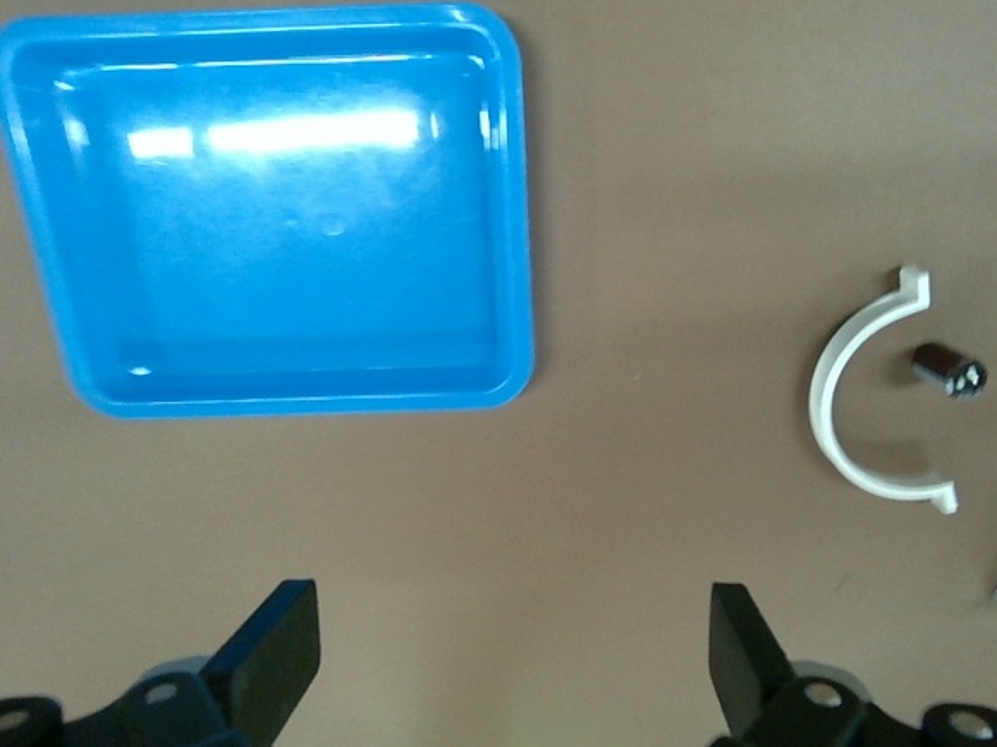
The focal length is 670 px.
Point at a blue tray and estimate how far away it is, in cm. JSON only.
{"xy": [277, 198], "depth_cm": 46.3}
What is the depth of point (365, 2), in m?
0.426
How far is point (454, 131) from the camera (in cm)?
45.1
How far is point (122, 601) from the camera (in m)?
0.564
